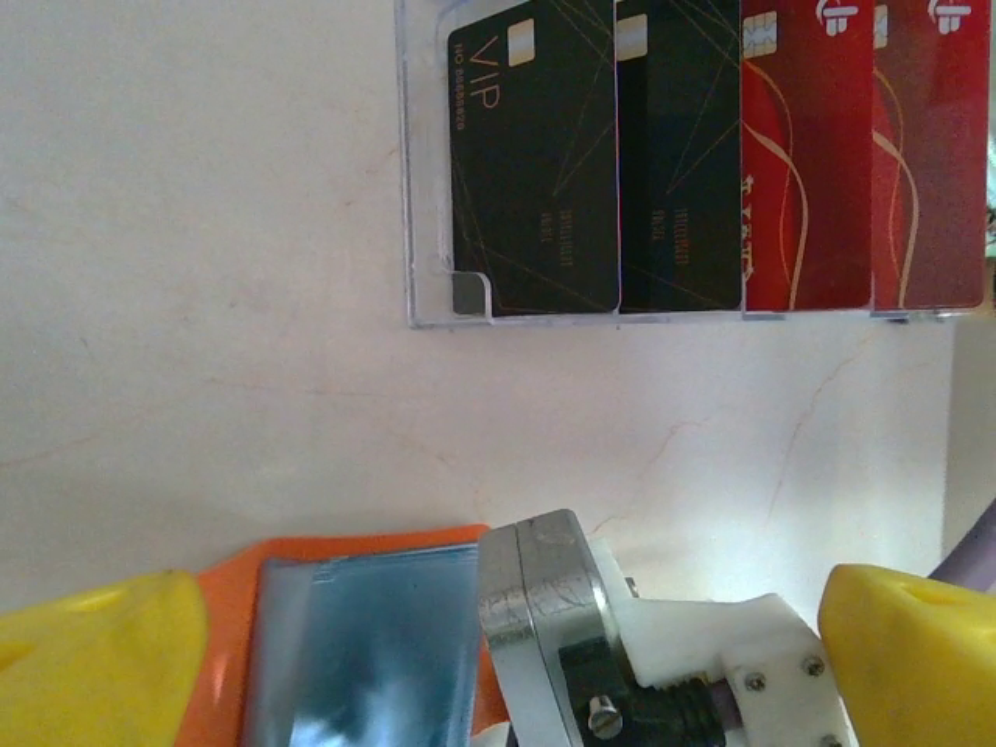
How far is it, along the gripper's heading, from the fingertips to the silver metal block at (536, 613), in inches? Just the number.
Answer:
0.2
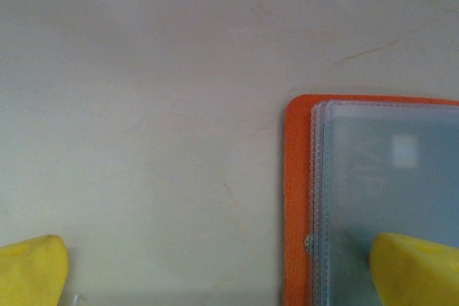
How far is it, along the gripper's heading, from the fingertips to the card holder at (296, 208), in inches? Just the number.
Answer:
0.6
